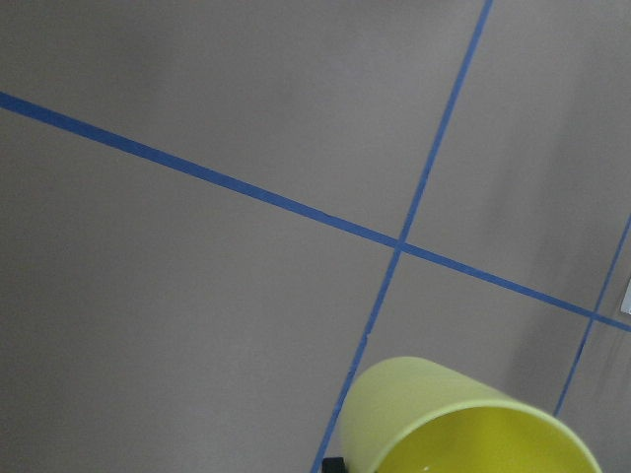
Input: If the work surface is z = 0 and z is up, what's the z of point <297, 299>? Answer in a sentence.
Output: Its height is 0.0 cm.
